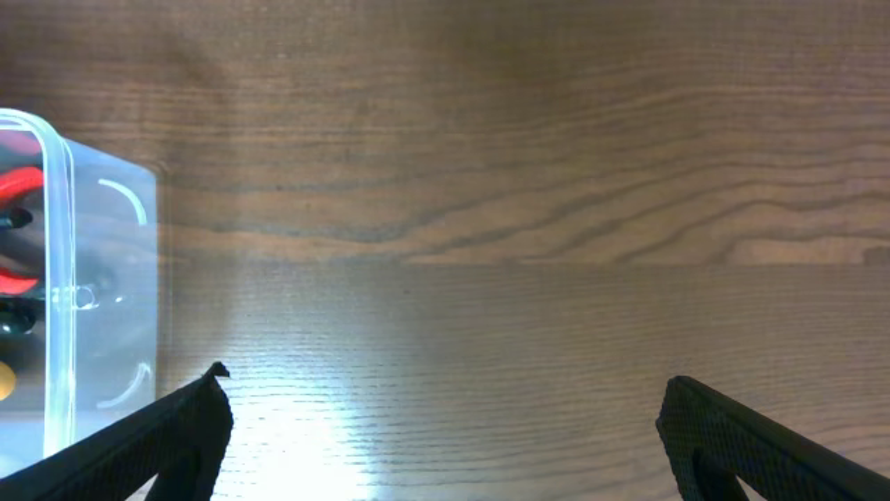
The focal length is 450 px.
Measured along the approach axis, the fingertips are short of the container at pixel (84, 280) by 11.4 centimetres.
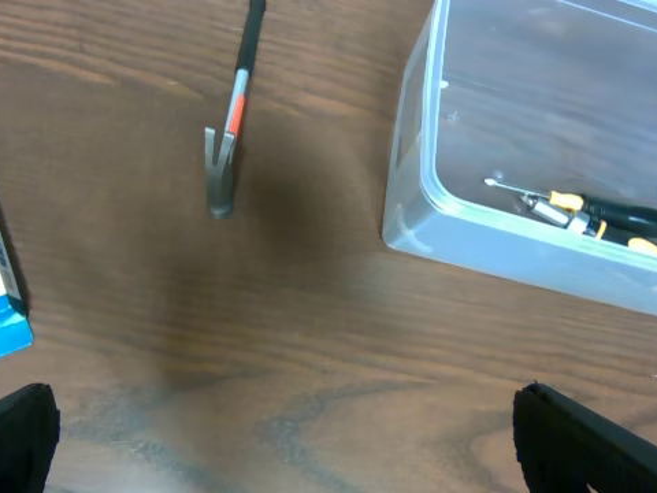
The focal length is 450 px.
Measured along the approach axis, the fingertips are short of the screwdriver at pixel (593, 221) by 22.8 centimetres.
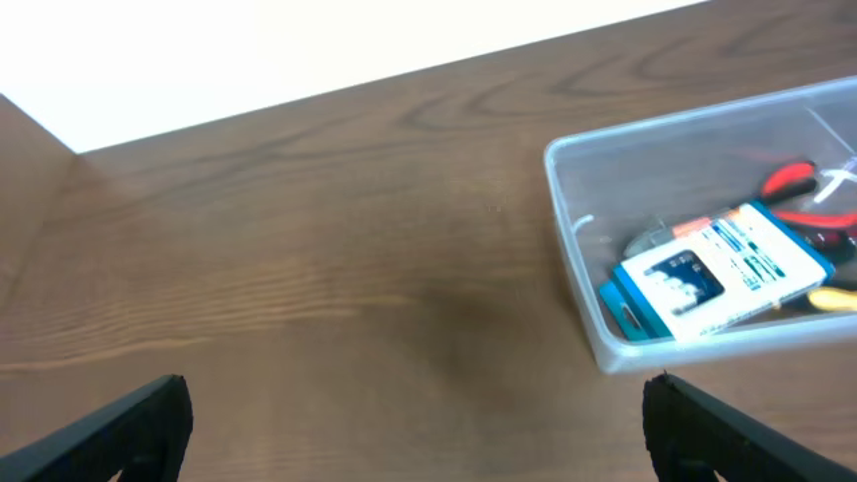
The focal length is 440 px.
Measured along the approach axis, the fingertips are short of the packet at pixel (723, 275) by 21.3 centimetres.
